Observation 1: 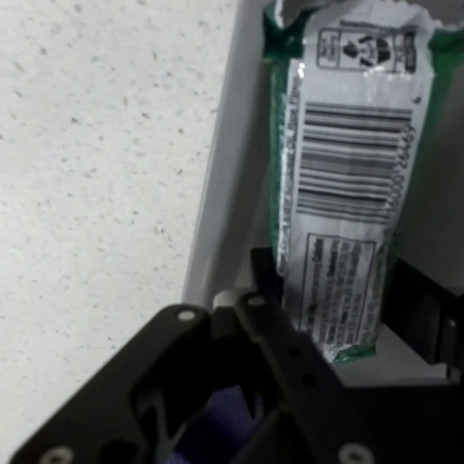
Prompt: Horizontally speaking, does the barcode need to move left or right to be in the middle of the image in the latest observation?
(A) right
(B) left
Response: B

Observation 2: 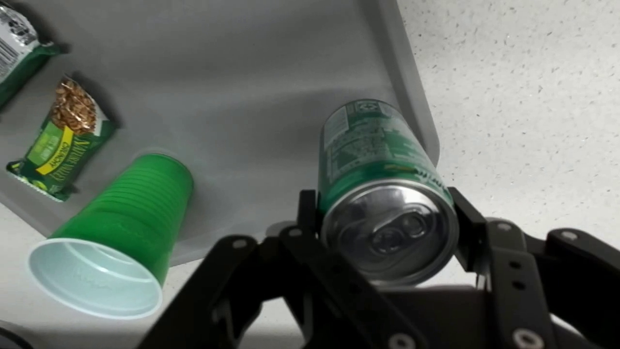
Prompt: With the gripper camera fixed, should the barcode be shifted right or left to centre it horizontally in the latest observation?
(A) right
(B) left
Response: A

